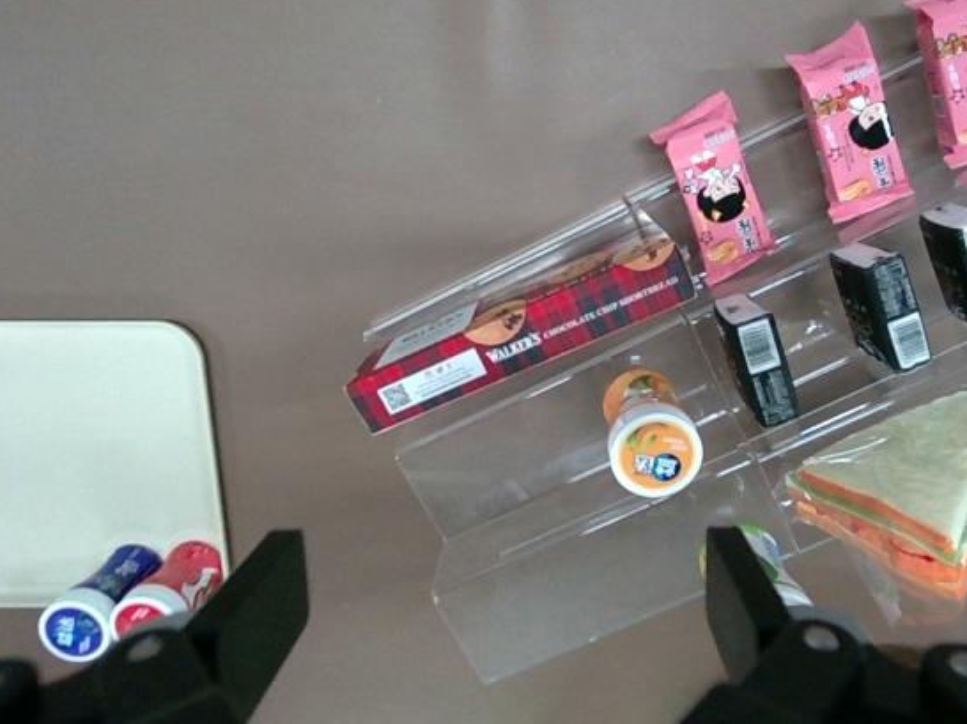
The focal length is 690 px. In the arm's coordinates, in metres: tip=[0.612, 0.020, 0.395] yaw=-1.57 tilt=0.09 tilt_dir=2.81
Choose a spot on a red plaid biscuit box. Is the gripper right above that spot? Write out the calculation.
Red plaid biscuit box: pixel (519, 338)
Spot straight below the gripper: (555, 282)
Gap right in the picture ≈ -0.023 m
Gap up in the picture ≈ -0.033 m
Picture right, in the arm's axes = (cos(yaw), sin(yaw)) = (cos(-1.57), sin(-1.57)) = (0.001, -1.000)
Picture up, in the arm's axes = (-sin(yaw), cos(yaw)) = (1.000, 0.001)
Move = gap right × picture right + gap up × picture up = -0.023 × (0.001, -1.000) + (-0.033) × (1.000, 0.001) = (-0.033, 0.023) m
Goal = tip + move = (0.612, 0.020) + (-0.033, 0.023) = (0.579, 0.043) m
Length of the move = √((-0.033)² + 0.023²) = 0.040 m
Lined up (within 0.02 m)? 0.040 ≥ 0.02, so no
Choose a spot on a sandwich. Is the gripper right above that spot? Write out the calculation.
Sandwich: pixel (918, 485)
Spot straight below the gripper: (555, 282)
Gap right in the picture ≈ 0.192 m
Gap up in the picture ≈ -0.087 m
Picture right, in the arm's axes = (cos(yaw), sin(yaw)) = (cos(-1.57), sin(-1.57)) = (0.001, -1.000)
Picture up, in the arm's axes = (-sin(yaw), cos(yaw)) = (1.000, 0.001)
Move = gap right × picture right + gap up × picture up = 0.192 × (0.001, -1.000) + (-0.087) × (1.000, 0.001) = (-0.087, -0.192) m
Goal = tip + move = (0.612, 0.020) + (-0.087, -0.192) = (0.525, -0.172) m
Length of the move = √((-0.087)² + (-0.192)²) = 0.211 m
Lined up (within 0.02 m)? 0.211 ≥ 0.02, so no
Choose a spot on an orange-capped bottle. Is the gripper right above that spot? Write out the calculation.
Orange-capped bottle: pixel (649, 438)
Spot straight below the gripper: (555, 282)
Gap right in the picture ≈ 0.056 m
Gap up in the picture ≈ -0.078 m
Picture right, in the arm's axes = (cos(yaw), sin(yaw)) = (cos(-1.57), sin(-1.57)) = (0.001, -1.000)
Picture up, in the arm's axes = (-sin(yaw), cos(yaw)) = (1.000, 0.001)
Move = gap right × picture right + gap up × picture up = 0.056 × (0.001, -1.000) + (-0.078) × (1.000, 0.001) = (-0.078, -0.056) m
Goal = tip + move = (0.612, 0.020) + (-0.078, -0.056) = (0.534, -0.036) m
Length of the move = √((-0.078)² + (-0.056)²) = 0.096 m
Lined up (within 0.02 m)? 0.096 ≥ 0.02, so no
